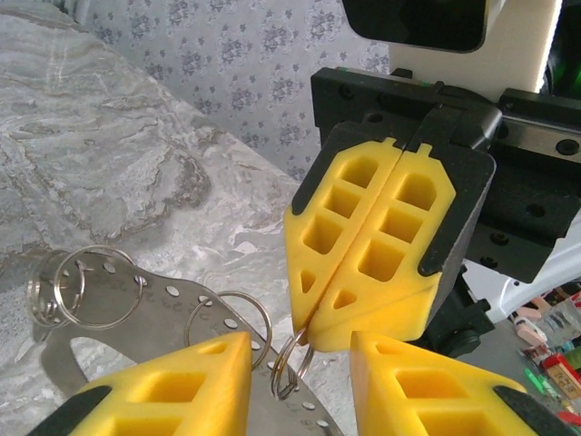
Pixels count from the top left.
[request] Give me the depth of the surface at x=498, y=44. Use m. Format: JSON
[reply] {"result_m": 0.109}
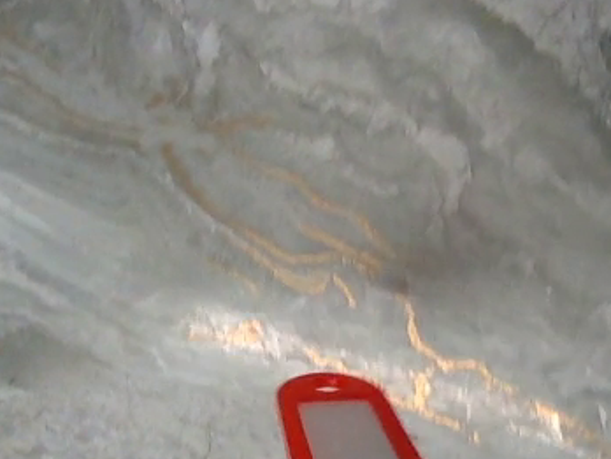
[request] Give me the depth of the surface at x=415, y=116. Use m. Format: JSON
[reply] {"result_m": 0.151}
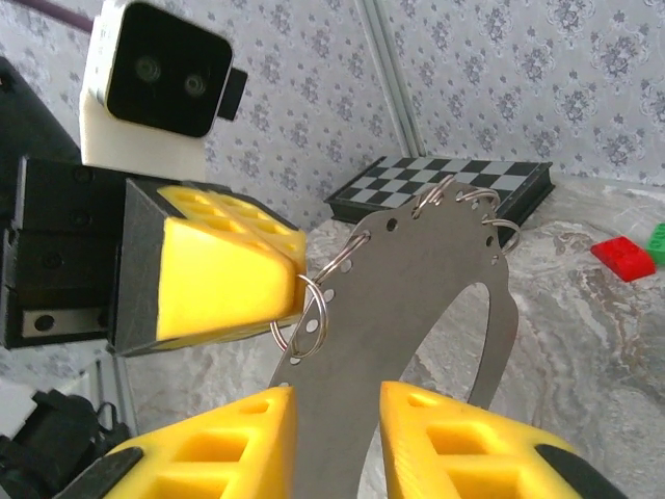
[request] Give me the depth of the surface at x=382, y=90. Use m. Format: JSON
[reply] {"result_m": 0.866}
